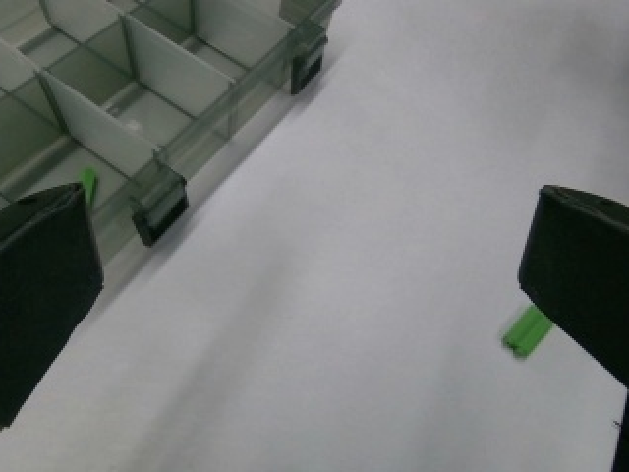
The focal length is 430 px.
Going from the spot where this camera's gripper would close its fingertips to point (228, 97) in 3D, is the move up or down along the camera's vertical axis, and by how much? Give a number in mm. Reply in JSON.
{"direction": "up", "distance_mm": 56}

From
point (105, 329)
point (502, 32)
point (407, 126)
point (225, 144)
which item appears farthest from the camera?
point (502, 32)

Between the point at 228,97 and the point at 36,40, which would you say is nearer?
the point at 228,97

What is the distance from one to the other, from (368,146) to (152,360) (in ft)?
0.507

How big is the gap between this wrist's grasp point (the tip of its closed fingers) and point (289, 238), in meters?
0.095

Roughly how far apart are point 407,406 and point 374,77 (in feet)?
0.615

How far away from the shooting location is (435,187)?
235mm

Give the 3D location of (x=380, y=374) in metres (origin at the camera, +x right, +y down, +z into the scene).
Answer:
(0.027, 0.059, 0.182)

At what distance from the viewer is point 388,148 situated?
24.0cm

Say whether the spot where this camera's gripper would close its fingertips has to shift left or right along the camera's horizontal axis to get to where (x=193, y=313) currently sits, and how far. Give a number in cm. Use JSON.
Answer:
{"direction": "left", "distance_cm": 4.8}

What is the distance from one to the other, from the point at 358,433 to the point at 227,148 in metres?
0.146

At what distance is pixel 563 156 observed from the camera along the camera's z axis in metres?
0.267

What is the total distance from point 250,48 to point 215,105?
73 millimetres

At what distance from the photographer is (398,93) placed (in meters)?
0.261

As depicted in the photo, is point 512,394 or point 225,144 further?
point 225,144

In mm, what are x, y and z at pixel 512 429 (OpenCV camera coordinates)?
(83, 82, 185)

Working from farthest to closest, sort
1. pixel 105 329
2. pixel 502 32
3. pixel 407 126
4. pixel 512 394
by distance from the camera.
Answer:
pixel 502 32
pixel 407 126
pixel 512 394
pixel 105 329

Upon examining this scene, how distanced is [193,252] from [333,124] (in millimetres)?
108

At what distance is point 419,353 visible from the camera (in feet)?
0.625

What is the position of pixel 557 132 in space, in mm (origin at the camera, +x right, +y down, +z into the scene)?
(151, -64, 276)

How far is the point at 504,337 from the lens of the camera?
0.665ft

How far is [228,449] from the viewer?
157 millimetres

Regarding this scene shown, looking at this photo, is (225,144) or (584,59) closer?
(225,144)

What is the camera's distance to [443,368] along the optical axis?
190mm

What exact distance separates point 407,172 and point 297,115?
6.8 centimetres

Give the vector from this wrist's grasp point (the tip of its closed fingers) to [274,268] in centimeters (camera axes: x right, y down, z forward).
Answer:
(-1.6, 1.9, 8.6)

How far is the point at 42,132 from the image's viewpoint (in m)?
0.187
